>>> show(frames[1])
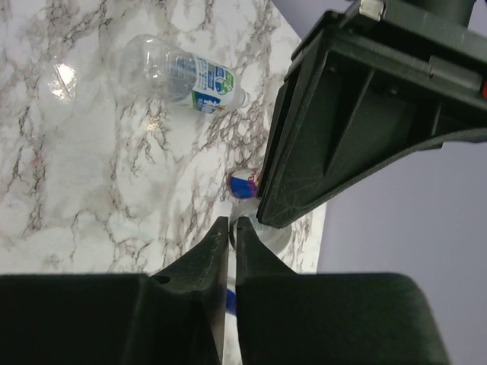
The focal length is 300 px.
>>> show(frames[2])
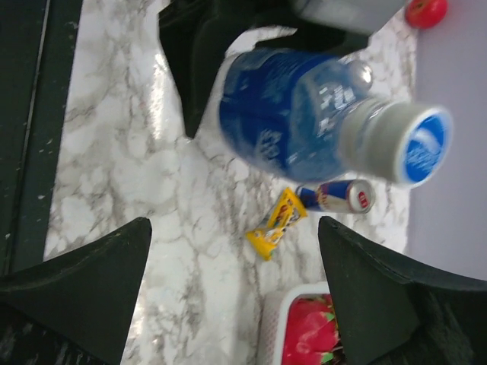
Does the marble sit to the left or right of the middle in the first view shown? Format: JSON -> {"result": "left"}
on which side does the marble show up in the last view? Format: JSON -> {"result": "left"}
